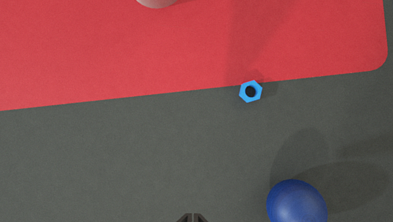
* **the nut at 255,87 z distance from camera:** 18.5 cm
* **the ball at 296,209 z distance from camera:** 14.9 cm
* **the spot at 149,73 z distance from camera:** 19.2 cm
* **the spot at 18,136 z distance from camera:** 19.4 cm
